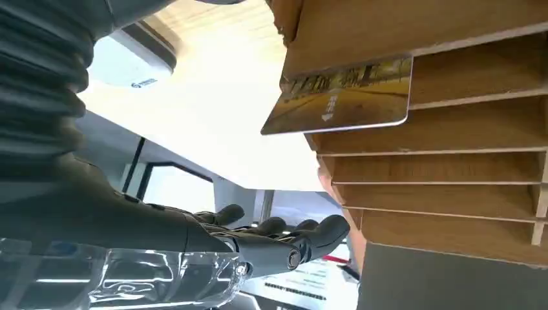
The surface at 420,225 appears at a camera distance of 7.1 in.
The card near 342,97 is at a depth of 4.0 in.
Seen from the camera, of the surface at 289,148 and the surface at 198,61 the further one is the surface at 289,148.
Between the surface at 204,153 and the surface at 470,251, the one that comes first in depth is the surface at 470,251.
Between the card near 342,97 and the surface at 304,175, the distance is 18.2 in.
Comparing the surface at 304,175 with the surface at 315,87, the object at greater depth is the surface at 304,175.
The distance from the surface at 470,251 to the surface at 289,148 is 11.6 in.
